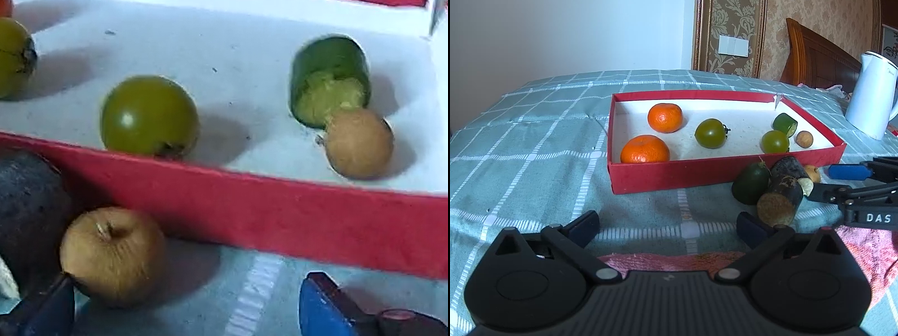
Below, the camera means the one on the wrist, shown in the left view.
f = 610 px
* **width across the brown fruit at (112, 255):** 0.03 m
